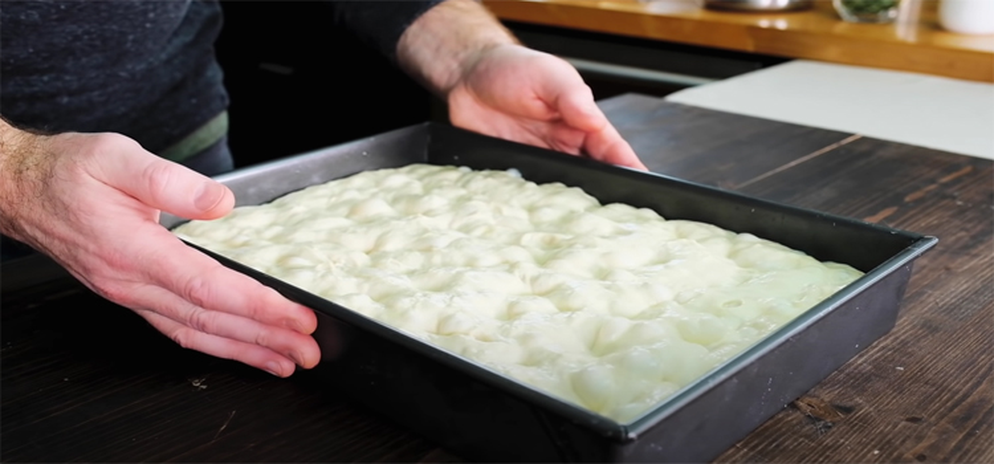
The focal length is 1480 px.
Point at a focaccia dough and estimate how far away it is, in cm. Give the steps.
Position in the image: (530, 276)
Edge pixels: (180, 228), (848, 281)
Size in the image = sqrt((848 - 180)^2 + (281 - 228)^2) = 670 px
True size ≈ 37.0 cm
Depth = focal length * true size / size in the image = 1480 * 37.0 / 670 = 81.7 cm
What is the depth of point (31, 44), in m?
1.052
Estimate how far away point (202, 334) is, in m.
0.764
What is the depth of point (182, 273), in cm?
74.1
